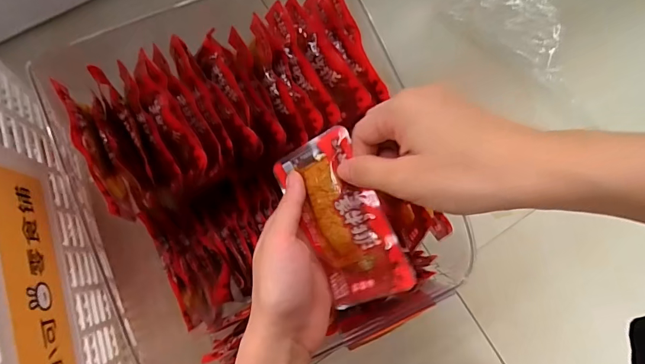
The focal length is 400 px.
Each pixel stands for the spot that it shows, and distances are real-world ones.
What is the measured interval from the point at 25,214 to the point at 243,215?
0.515 ft

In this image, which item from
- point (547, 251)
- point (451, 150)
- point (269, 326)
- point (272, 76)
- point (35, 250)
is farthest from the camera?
point (547, 251)

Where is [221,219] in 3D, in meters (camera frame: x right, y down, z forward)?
(-0.092, 0.034, 0.360)

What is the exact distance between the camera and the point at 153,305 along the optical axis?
415mm

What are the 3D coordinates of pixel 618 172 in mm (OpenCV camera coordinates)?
(125, -4, 168)

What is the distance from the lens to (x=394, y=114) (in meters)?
0.22

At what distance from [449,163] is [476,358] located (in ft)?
0.99

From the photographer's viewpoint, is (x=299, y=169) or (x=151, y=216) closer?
(x=299, y=169)

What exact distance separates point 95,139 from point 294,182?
0.537ft

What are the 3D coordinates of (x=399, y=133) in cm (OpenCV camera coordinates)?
(4.2, -2.6, 21.7)

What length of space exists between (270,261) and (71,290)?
0.579 feet

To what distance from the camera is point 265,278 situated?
0.24 m

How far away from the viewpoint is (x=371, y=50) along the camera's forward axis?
1.036ft

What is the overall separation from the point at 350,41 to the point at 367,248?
17.3 centimetres

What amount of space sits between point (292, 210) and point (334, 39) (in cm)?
16.2

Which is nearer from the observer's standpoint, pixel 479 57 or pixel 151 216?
pixel 151 216

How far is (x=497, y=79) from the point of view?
1.498 ft

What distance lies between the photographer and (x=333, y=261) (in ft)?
0.94

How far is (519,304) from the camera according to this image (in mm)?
443

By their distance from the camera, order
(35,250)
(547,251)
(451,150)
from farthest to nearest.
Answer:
(547,251)
(35,250)
(451,150)

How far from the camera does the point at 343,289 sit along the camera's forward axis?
287mm

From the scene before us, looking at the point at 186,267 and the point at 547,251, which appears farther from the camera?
the point at 547,251

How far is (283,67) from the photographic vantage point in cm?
33.0
